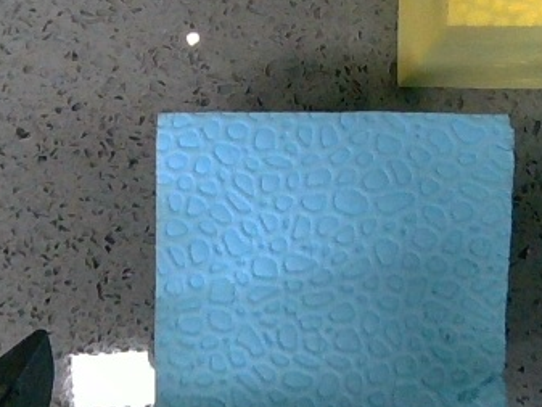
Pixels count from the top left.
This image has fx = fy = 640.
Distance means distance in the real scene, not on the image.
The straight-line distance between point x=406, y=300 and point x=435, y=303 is 0.4 cm.
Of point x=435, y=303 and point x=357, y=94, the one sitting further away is point x=357, y=94.
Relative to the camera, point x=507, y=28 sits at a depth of 9.5 cm.
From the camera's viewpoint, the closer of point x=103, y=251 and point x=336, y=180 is point x=336, y=180.
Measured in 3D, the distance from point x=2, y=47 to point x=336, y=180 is 10.8 cm.
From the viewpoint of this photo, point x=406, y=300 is 9.9 cm away.
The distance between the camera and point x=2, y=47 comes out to 16.3 cm.
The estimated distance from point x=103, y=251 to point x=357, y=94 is 7.5 cm.
